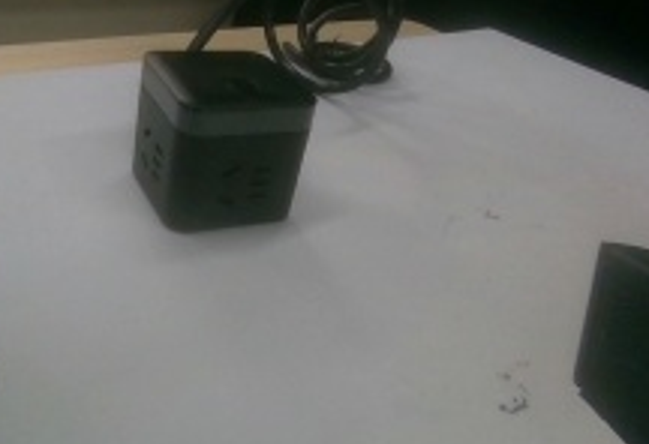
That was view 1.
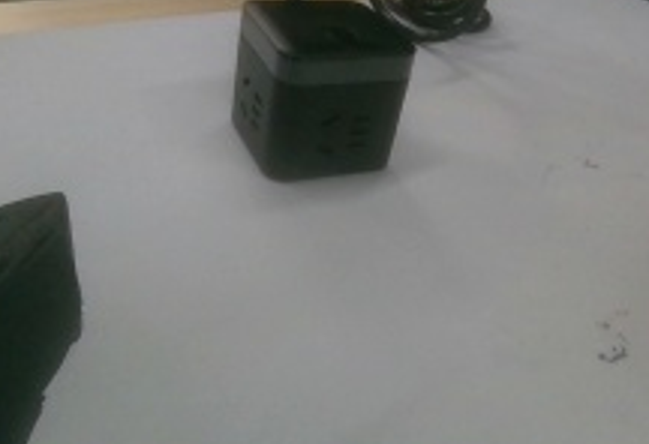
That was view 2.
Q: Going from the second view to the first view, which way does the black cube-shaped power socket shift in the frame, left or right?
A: Left
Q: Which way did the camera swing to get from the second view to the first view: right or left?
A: Right
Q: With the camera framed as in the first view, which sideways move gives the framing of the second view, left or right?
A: Left
